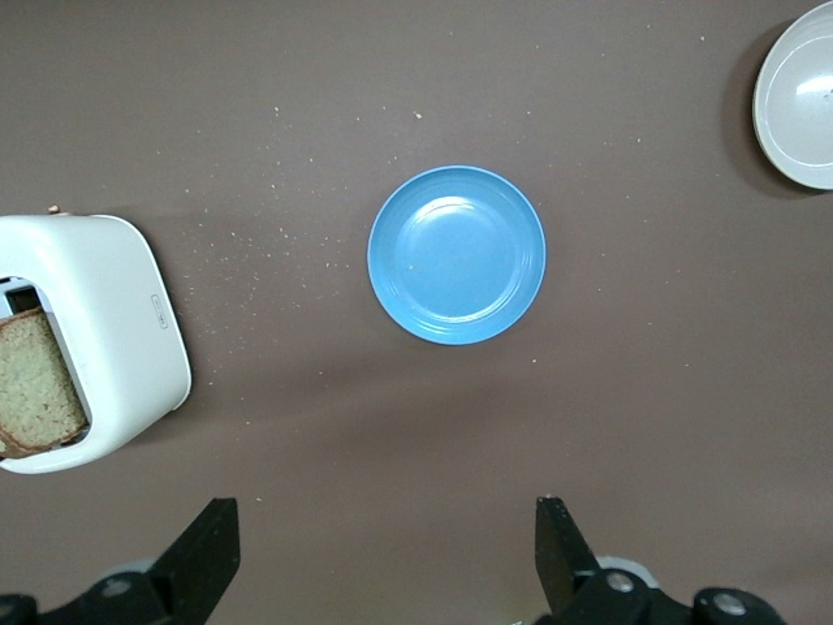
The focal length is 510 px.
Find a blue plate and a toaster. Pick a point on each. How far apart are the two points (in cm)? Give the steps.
Blue plate: pixel (456, 254), depth ≈ 57.5 cm
Toaster: pixel (117, 314), depth ≈ 46.3 cm
Offset across the image ≈ 32.8 cm
Depth offset = 57.5 − 46.3 = 11.2 cm
Total distance = √(offset across the image² + depth offset²) = √(32.8² + 11.2²) = 34.7 cm
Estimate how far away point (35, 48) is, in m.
0.526
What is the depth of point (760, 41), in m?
0.555
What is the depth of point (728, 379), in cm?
62.3
